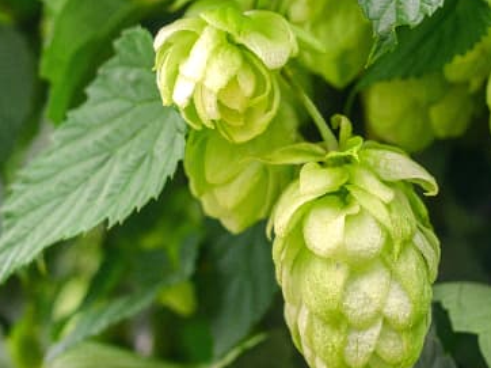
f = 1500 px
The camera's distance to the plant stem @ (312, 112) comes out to 26.5 cm.
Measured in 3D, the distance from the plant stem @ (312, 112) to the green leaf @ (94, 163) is 4.5 cm.
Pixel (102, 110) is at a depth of 29.0 cm.
